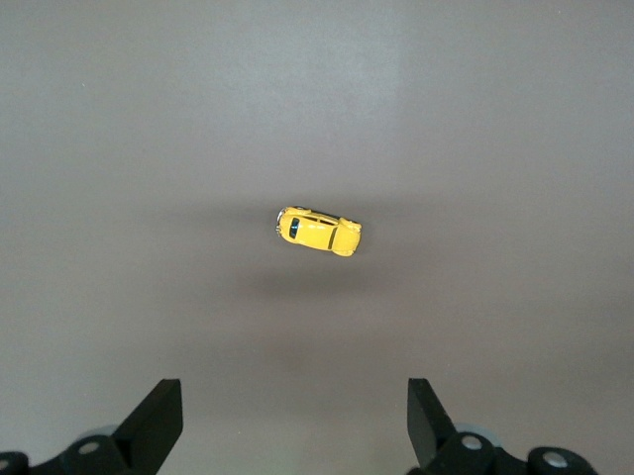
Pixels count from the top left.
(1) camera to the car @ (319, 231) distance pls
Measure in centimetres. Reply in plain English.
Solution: Somewhere near 47.8 centimetres.
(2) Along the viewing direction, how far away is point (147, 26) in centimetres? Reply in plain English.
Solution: Its depth is about 44.3 centimetres.
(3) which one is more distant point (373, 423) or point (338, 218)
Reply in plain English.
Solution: Point (373, 423) is the more distant one.
